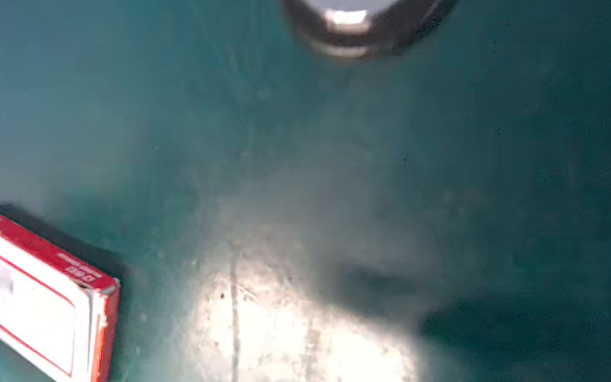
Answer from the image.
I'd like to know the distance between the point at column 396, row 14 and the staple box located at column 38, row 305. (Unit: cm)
12.7
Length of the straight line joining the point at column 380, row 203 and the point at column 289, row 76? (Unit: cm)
3.4
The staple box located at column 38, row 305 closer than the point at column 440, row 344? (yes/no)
no
